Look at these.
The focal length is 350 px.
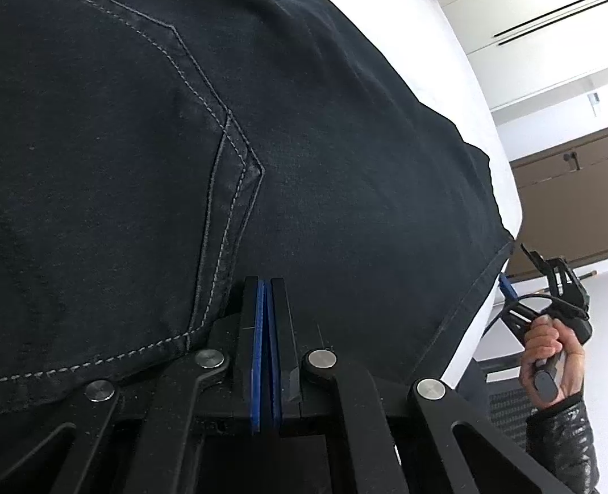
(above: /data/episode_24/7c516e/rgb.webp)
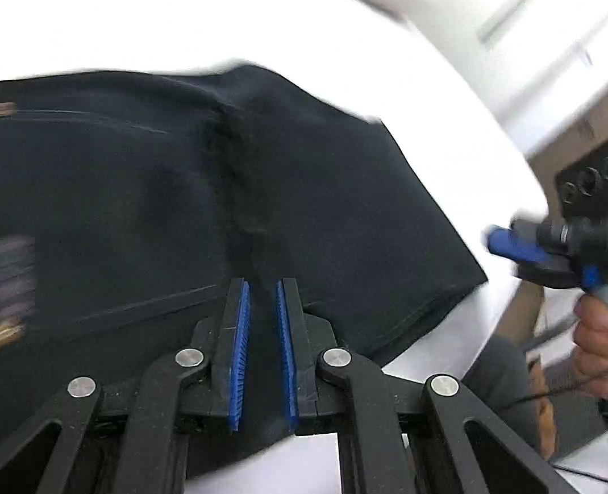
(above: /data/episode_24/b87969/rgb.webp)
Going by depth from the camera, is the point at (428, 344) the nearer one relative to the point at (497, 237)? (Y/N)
N

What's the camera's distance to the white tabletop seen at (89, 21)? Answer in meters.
Around 0.243 m

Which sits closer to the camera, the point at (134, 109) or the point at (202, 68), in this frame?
The point at (134, 109)

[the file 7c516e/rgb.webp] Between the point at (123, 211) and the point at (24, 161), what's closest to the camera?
The point at (24, 161)

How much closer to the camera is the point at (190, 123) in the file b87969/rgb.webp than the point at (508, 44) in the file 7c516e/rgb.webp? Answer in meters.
2.068 m

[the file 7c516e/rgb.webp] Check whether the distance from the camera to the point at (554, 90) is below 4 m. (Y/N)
Y

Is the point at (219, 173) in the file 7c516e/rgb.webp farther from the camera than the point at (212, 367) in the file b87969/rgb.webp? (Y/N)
Y

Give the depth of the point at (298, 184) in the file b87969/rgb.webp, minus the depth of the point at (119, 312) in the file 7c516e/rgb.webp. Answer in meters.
0.160 m

